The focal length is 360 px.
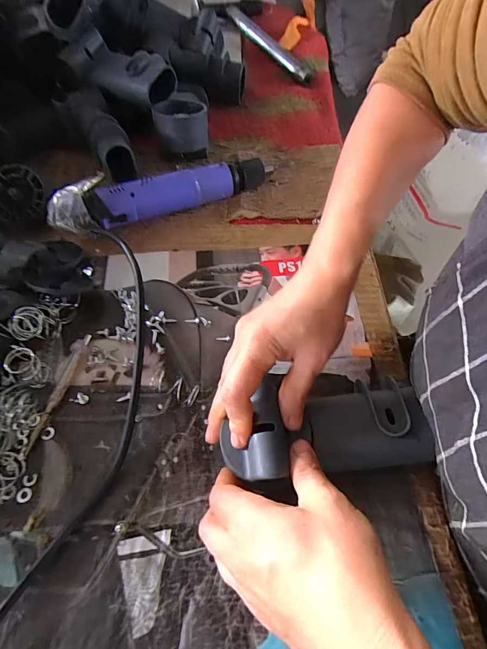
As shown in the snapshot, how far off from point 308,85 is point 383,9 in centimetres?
201.8

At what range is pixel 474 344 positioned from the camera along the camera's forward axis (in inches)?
7.02

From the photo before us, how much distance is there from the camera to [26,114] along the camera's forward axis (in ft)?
1.507

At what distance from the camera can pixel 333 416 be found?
271 millimetres

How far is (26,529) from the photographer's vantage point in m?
0.254

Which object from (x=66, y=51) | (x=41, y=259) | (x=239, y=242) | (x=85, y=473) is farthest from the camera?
(x=66, y=51)

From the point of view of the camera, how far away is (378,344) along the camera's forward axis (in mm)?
335

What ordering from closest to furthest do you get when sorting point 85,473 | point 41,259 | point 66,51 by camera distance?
1. point 85,473
2. point 41,259
3. point 66,51

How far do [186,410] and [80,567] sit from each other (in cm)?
12.7

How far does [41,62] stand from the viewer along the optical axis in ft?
1.481

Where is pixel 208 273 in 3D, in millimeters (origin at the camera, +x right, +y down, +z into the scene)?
(-37, -54, 378)

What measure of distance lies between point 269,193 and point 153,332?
229 mm

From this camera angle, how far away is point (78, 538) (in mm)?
251

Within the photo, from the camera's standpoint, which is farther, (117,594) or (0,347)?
(0,347)

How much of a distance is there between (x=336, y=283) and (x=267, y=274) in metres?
0.139

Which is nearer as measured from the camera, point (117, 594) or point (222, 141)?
point (117, 594)

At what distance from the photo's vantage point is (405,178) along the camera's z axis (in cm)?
28.1

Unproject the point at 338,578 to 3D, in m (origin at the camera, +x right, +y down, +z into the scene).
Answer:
(0.043, 0.114, 0.162)

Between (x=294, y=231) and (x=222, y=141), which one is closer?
(x=294, y=231)

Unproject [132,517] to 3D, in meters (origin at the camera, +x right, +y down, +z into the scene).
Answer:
(-0.080, 0.139, 0.260)

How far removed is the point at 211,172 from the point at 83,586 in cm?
39.1

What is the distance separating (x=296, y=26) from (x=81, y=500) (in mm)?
822

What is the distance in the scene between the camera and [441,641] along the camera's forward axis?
0.732 feet
